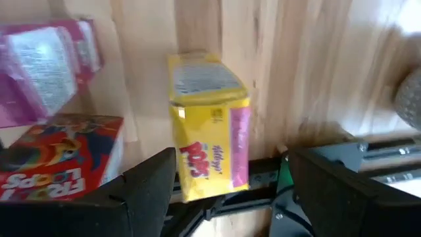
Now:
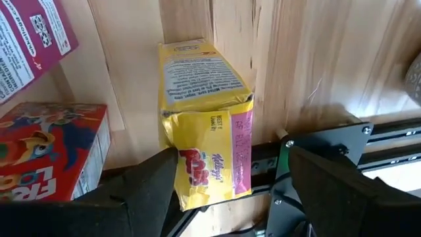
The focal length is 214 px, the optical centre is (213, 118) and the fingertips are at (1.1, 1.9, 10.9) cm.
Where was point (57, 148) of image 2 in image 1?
[83, 153]
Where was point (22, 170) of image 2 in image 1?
[54, 170]
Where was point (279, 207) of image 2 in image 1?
[281, 222]
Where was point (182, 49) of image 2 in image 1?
[190, 57]
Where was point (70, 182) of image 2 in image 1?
[96, 181]
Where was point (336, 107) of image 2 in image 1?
[333, 125]
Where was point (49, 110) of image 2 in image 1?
[73, 121]
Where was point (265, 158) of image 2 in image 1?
[267, 172]
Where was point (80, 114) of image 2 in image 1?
[101, 125]
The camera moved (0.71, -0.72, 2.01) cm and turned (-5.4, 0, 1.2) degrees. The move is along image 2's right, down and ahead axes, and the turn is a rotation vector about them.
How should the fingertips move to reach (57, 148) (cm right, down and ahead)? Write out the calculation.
In image 1: (83, 153)
Lens distortion: small
Without the rotation = (83, 153) rotated by (5.4, 0, -1.2) degrees = (85, 135)
Disparity in x = 85 - 57 = 28 px
Pixels from centre = 85 - 213 = -128 px
Depth = (focal length * move right - pixels from centre * move ahead) / disparity = (214 * 0.71 - (-128) * 2.01) / 28 = (151.94 - (-257.28)) / 28 = 409.22 / 28 = 14.6 cm
Right of the camera ~ -10.8 cm
Down from the camera ~ 2.0 cm
From the fingertips = (right, down, depth) - fingertips = (-10.8, 2.0, 14.6) - (1.1, 1.9, 10.9) = (-11.9, 0.1, 3.7) cm
If I closed now, would that point be between the fingertips? no
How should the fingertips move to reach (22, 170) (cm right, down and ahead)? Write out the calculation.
In image 1: (54, 170)
Lens distortion: small
Without the rotation = (54, 170) rotated by (5.4, 0, -1.2) degrees = (58, 152)
Disparity in x = 58 - 22 = 36 px
Pixels from centre = 58 - 213 = -155 px
Depth = (focal length * move right - pixels from centre * move ahead) / disparity = (214 * 0.71 - (-155) * 2.01) / 36 = (151.94 - (-311.55)) / 36 = 463.49 / 36 = 12.9 cm
Right of the camera ~ -11.7 cm
Down from the camera ~ 3.1 cm
From the fingertips = (right, down, depth) - fingertips = (-11.7, 3.1, 12.9) - (1.1, 1.9, 10.9) = (-12.8, 1.2, 2.0) cm
If I closed now, would that point be between the fingertips? no
